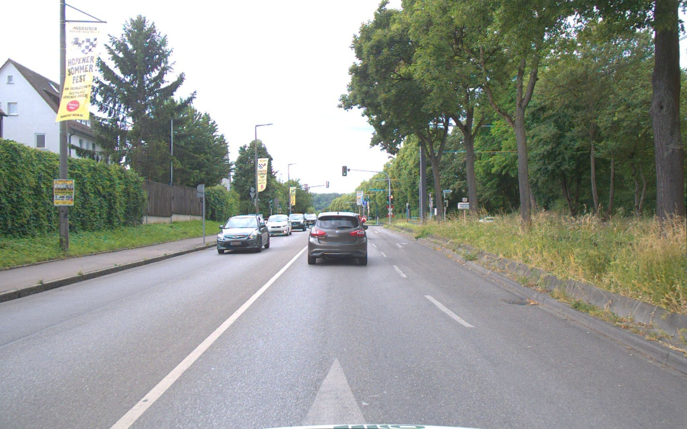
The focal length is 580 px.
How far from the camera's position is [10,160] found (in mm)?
19783

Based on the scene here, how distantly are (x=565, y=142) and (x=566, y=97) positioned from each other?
396 centimetres

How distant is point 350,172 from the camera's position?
61552 millimetres

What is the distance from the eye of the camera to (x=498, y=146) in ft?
196

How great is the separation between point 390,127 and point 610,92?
52.5 feet

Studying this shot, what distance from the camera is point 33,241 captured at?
19.8 metres

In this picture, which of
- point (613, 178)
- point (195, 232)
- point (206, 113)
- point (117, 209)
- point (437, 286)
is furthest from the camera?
point (206, 113)

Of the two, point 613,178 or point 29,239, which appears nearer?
point 29,239

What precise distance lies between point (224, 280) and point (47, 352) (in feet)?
22.5

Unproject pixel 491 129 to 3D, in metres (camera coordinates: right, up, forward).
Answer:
(15.24, 8.36, 61.86)

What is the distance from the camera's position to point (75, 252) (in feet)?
65.8

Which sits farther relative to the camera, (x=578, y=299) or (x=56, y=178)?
(x=56, y=178)

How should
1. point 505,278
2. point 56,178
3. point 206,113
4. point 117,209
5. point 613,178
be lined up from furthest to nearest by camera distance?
point 206,113
point 613,178
point 117,209
point 56,178
point 505,278

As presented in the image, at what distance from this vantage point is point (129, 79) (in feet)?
135

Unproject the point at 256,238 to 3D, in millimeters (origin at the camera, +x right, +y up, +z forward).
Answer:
(-3832, -1071, 23955)

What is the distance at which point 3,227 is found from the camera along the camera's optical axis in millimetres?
18879

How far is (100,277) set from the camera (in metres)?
15.7

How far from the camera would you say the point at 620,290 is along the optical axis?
343 inches

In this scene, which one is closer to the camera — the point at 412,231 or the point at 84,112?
the point at 84,112

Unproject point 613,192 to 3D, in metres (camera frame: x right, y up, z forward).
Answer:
(18.05, 1.18, 39.43)

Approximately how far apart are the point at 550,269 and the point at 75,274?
38.0ft

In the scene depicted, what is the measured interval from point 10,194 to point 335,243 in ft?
38.3

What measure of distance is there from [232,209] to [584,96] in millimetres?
33877
